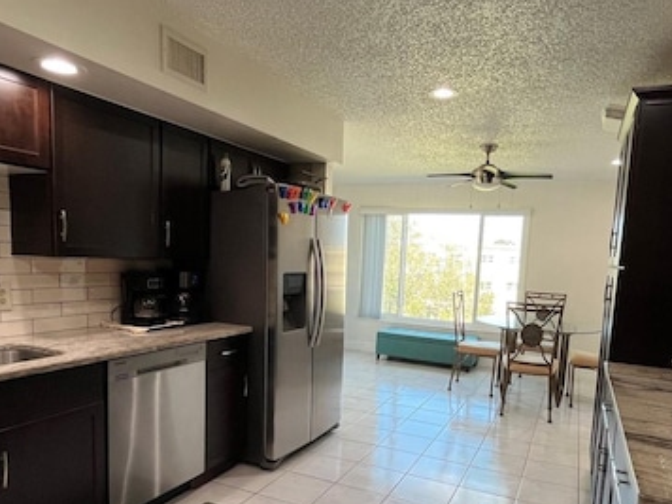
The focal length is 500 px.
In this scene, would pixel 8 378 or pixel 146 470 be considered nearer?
pixel 8 378

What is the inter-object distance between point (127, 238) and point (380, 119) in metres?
2.05

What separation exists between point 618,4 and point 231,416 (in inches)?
112

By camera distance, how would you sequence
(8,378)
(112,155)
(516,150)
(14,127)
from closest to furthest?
(8,378) → (14,127) → (112,155) → (516,150)

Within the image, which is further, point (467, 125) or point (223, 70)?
point (467, 125)

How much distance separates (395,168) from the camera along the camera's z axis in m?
5.93

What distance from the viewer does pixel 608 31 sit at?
2303mm

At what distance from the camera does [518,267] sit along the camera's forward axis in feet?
20.5

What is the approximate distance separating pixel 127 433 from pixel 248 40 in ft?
6.64

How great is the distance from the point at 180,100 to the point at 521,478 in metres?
2.97

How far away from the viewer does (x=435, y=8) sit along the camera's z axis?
220 cm

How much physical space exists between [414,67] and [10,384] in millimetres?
2419

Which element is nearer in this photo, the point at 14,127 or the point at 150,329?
the point at 14,127

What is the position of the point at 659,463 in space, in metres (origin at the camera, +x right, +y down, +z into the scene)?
(0.83, 0.54, 1.16)

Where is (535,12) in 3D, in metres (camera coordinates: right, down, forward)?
(0.84, -0.98, 2.18)

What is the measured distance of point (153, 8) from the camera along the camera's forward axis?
7.75ft

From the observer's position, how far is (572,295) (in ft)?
19.4

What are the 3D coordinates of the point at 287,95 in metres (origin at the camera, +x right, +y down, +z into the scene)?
(-0.29, -0.94, 3.28)

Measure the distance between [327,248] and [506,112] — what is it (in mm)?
1555

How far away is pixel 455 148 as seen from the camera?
469 centimetres

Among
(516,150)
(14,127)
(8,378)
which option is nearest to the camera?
(8,378)

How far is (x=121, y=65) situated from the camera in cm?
223

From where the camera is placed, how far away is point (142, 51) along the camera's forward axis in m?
2.32
